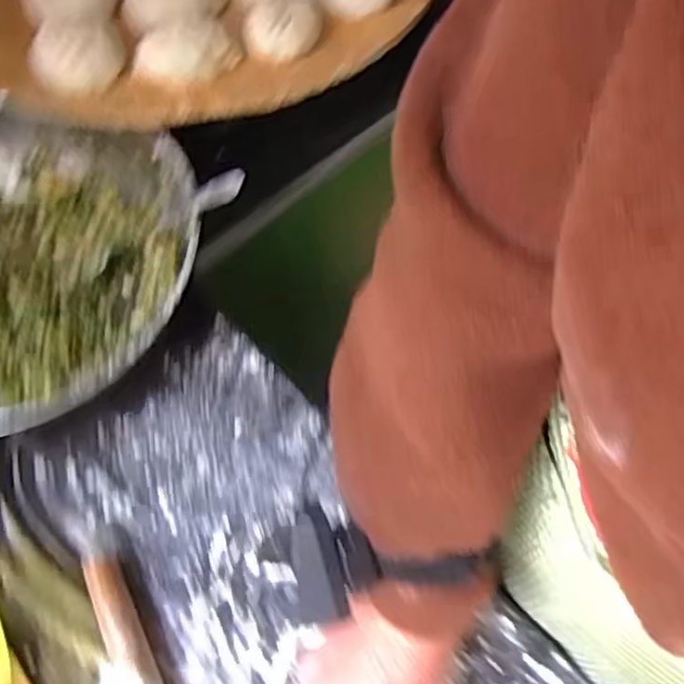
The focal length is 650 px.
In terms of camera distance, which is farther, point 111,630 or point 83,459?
point 83,459

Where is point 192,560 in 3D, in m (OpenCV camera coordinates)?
(-0.112, 0.169, 0.499)

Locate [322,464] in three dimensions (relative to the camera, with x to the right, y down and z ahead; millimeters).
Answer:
(-14, 101, 527)

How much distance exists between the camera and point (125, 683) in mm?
457

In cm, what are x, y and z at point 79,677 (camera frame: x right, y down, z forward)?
(-18.4, 24.0, 46.8)

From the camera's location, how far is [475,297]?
0.846 feet

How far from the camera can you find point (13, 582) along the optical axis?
1.634ft

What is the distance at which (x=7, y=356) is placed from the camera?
1.750 feet

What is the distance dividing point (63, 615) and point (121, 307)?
25.9cm

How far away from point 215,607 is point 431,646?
18.4 cm

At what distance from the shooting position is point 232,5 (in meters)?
0.636

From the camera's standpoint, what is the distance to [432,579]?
0.358m

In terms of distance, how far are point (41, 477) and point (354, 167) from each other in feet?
1.579

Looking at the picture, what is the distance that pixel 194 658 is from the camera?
18.47 inches

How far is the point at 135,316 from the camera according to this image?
0.567m

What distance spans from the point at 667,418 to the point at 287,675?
375mm

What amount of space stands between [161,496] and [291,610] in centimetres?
13.7

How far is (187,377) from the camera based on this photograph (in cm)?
56.9

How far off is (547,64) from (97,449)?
18.17 inches

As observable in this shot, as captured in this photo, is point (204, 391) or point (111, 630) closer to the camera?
point (111, 630)
